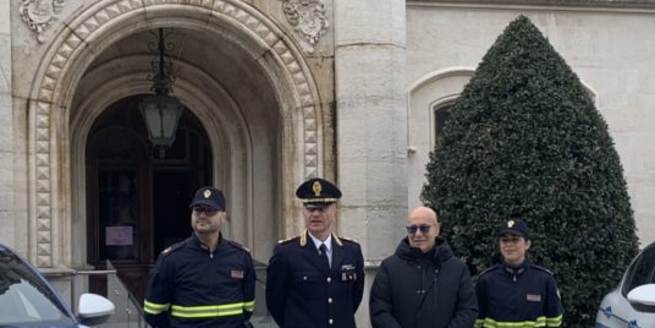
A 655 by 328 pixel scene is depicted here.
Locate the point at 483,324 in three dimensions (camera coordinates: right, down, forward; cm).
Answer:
(90, 93, 714)

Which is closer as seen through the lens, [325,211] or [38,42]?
[325,211]

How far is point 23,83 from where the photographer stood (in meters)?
14.4

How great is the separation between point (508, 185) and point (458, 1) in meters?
4.93

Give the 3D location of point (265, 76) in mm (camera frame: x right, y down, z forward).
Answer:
(-775, -1102, 15669)

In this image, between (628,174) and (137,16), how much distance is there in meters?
8.49

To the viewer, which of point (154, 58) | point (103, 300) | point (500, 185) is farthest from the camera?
point (154, 58)

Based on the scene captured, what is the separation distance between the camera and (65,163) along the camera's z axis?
1496 centimetres

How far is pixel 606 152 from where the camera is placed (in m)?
15.0

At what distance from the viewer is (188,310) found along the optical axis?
6.82 meters

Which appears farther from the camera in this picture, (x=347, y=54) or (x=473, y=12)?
(x=473, y=12)

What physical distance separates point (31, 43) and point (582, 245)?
680cm

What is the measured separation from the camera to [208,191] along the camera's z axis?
708 centimetres

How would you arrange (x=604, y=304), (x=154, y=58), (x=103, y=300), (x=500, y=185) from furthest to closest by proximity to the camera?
(x=154, y=58)
(x=500, y=185)
(x=604, y=304)
(x=103, y=300)

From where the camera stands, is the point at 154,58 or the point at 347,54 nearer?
the point at 347,54

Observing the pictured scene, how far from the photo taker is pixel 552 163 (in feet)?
47.5

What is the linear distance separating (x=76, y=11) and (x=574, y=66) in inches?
317

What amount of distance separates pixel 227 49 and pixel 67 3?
6.93ft

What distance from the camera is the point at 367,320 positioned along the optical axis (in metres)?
15.3

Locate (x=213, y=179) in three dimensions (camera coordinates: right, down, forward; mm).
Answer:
(-1812, 244, 19766)

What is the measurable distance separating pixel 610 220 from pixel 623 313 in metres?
6.07

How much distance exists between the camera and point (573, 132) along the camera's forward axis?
14704mm

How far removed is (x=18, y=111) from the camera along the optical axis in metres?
14.4
